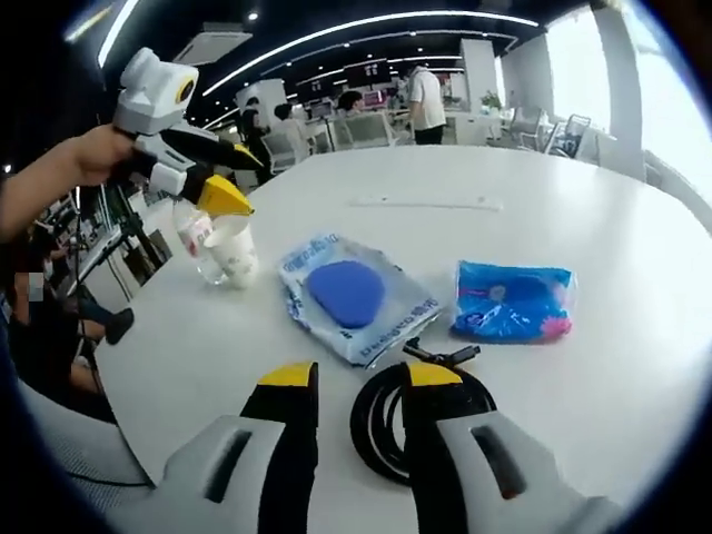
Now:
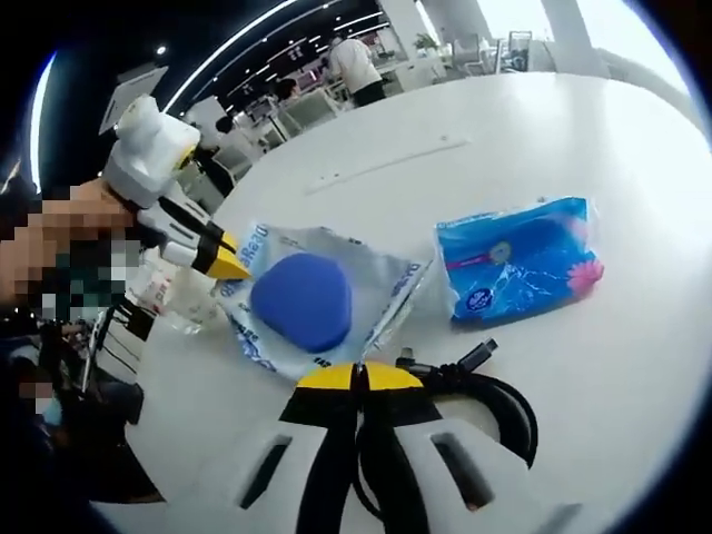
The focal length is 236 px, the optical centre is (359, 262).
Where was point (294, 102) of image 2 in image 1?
[355, 116]
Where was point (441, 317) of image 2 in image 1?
[444, 323]
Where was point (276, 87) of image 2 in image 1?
[342, 94]
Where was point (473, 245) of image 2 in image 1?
[480, 280]
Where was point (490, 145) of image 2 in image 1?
[515, 215]
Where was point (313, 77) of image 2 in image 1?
[379, 97]
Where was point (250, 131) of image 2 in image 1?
[304, 127]
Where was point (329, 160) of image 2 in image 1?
[379, 183]
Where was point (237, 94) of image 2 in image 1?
[305, 86]
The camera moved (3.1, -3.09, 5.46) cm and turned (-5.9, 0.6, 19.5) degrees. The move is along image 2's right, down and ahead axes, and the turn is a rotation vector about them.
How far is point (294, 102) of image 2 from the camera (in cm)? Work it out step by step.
In image 1: (355, 116)
Lens distortion: too large to triangulate
Depth: about 172.3 cm
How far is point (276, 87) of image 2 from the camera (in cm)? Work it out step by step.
In image 1: (342, 94)
Lens distortion: too large to triangulate
Depth: about 170.5 cm
